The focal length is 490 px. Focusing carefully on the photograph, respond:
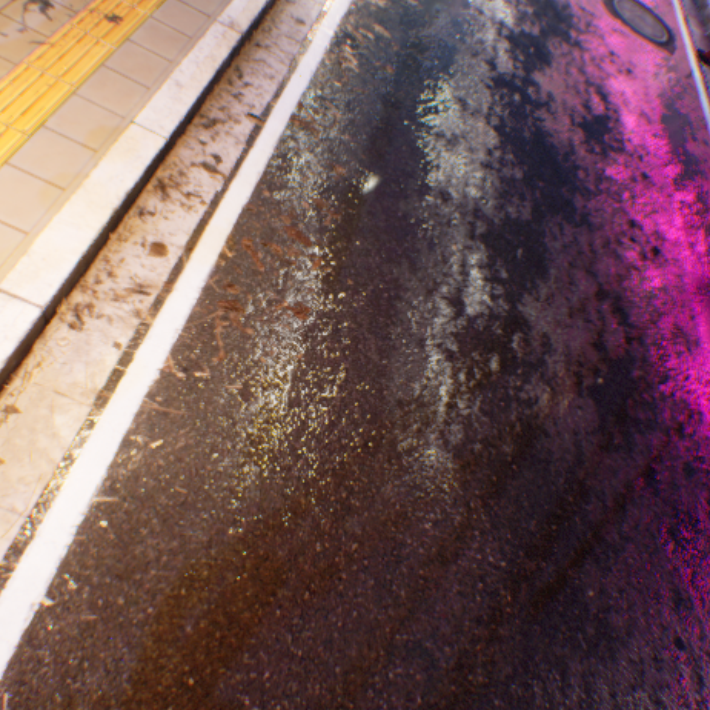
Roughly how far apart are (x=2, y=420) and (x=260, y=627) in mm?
1501

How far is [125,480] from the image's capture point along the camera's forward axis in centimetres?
224

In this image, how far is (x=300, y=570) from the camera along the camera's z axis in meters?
2.42

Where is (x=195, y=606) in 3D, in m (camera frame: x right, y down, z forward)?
(-0.71, 1.11, 2.17)

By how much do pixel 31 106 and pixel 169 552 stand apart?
8.39 feet

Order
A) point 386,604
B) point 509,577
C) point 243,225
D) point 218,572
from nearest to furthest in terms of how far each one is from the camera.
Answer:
point 218,572 → point 386,604 → point 509,577 → point 243,225

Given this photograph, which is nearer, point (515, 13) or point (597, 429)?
point (597, 429)

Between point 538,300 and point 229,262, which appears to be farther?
point 538,300

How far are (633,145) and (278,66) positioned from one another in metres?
4.35

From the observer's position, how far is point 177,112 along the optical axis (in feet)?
9.94

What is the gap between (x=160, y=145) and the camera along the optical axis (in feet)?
9.40

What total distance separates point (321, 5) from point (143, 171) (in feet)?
10.3

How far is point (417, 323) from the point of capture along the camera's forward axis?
3.42 m

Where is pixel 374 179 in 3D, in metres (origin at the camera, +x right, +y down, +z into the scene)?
(0.14, -1.40, 3.87)

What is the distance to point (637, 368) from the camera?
13.8 ft

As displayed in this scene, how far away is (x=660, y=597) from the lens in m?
3.30

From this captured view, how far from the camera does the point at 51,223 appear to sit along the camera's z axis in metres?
2.37

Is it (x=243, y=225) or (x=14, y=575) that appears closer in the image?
(x=14, y=575)

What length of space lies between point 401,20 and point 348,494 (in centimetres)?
496

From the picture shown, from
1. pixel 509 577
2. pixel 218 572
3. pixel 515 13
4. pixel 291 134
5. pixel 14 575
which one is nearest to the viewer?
pixel 14 575

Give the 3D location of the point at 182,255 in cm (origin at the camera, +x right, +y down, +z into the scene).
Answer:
(-105, -60, 285)

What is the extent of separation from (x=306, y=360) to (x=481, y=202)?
237 cm

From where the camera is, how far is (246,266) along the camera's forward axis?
3019 millimetres
